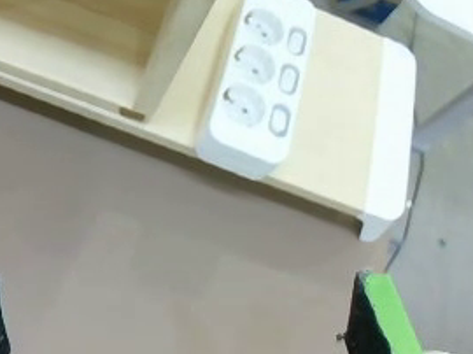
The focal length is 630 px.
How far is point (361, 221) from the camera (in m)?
0.590
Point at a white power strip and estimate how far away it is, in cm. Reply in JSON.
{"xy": [254, 106], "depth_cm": 50.3}
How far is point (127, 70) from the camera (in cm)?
51.5
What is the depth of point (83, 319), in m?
0.490
